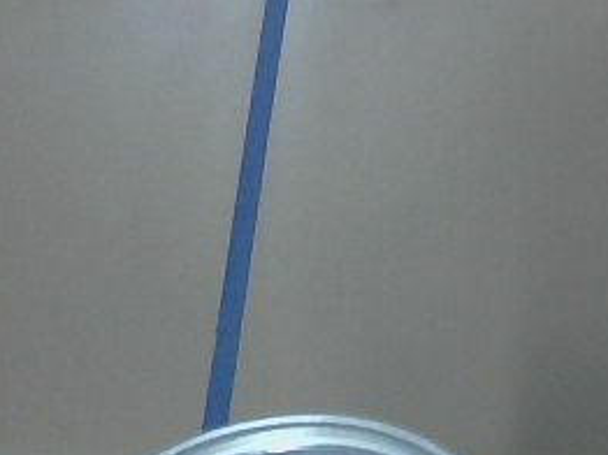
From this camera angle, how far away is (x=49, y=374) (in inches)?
17.53

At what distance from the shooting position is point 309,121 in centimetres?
47.2

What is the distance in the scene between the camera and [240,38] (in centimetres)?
49.0

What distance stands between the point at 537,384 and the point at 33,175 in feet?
0.748

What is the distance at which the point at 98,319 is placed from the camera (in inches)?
17.78

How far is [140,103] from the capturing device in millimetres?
484

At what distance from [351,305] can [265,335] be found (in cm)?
3.7

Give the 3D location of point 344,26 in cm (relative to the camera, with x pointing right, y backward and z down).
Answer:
(1.8, -48.6, -8.8)

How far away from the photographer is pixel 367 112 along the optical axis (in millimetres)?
471

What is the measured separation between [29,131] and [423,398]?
0.204m

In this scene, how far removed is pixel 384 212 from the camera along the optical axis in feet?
1.491

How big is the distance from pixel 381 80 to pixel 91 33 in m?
0.129

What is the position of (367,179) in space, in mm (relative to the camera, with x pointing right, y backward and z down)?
(27, -460, -20)

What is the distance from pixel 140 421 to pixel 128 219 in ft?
0.281

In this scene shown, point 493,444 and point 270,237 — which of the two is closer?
point 493,444

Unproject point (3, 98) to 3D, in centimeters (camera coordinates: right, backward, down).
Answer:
(-12.8, -49.1, -5.4)

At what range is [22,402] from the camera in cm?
44.3

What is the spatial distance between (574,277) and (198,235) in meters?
0.156

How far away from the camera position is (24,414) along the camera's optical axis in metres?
0.441
